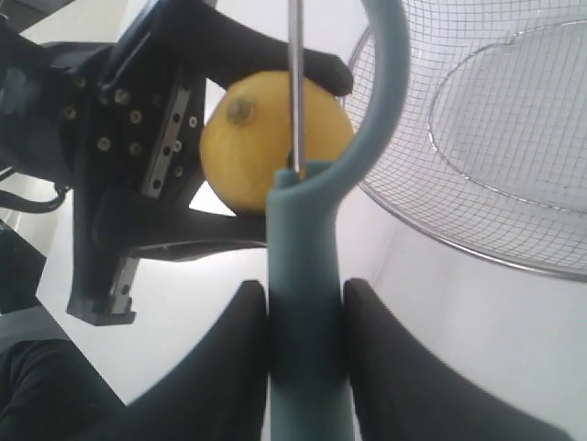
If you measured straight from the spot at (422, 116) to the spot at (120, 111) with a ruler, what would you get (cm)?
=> 27.6
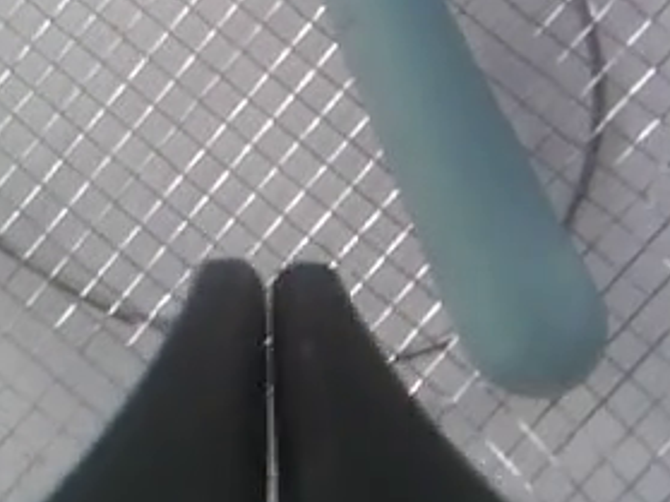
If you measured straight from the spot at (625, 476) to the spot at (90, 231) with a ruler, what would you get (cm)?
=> 10.8
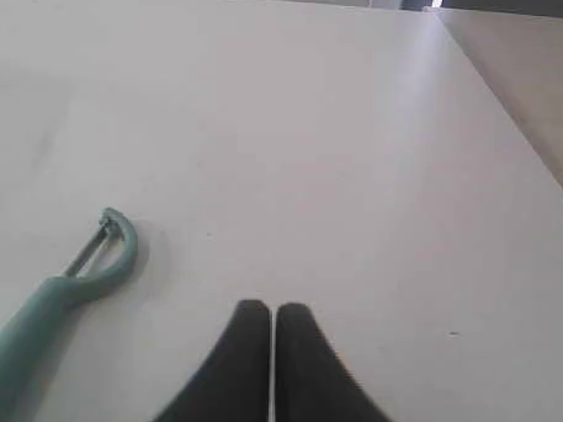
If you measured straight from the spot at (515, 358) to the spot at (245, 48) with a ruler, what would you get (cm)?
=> 39.4
